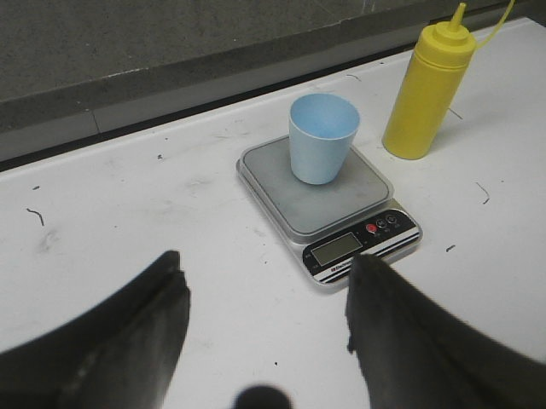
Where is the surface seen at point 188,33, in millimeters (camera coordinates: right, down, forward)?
(-117, -209, 577)

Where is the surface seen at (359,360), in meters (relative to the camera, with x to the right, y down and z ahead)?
(0.022, 0.046, 0.109)

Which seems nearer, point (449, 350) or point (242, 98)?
point (449, 350)

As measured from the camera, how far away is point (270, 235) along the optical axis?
0.476 meters

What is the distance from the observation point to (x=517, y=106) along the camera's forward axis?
670mm

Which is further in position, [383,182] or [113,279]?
[383,182]

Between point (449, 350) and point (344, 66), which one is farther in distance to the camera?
point (344, 66)

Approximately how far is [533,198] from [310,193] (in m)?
0.299

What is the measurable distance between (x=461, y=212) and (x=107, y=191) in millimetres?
430

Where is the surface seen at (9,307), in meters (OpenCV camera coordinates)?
(-0.252, 0.117, 0.403)

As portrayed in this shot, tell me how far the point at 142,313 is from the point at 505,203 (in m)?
0.547

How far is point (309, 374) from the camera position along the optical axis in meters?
0.377

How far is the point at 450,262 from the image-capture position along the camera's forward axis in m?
0.466

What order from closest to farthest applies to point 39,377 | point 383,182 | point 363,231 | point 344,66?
point 39,377, point 363,231, point 383,182, point 344,66

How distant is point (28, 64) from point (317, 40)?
385 millimetres

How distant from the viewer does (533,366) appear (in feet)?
0.222

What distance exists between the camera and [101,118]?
545 mm

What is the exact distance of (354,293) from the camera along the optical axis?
0.114 m

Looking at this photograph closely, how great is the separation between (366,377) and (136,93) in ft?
1.645

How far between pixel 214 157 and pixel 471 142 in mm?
367

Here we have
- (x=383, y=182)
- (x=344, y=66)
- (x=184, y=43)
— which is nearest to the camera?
(x=383, y=182)

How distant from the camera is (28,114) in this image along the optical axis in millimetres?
482

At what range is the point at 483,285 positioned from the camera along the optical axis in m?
0.449
